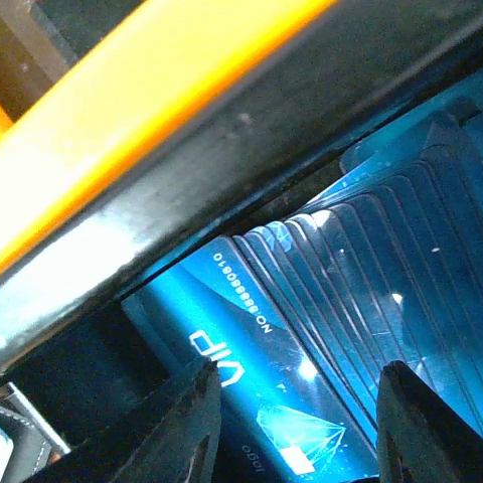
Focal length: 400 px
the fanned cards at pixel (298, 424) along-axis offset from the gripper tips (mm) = 13
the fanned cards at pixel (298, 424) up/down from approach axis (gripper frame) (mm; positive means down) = 36
